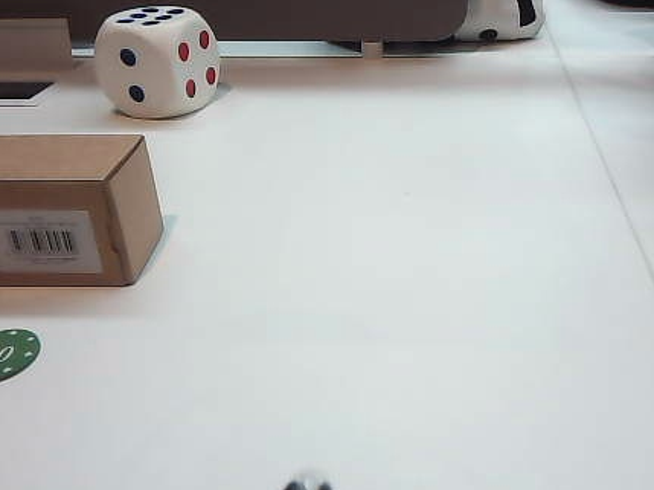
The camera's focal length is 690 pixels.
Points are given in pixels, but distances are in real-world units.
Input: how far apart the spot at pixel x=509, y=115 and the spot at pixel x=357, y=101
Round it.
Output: 0.14 m
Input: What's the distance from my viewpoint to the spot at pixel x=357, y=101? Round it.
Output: 0.64 m
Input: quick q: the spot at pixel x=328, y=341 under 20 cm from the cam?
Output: no
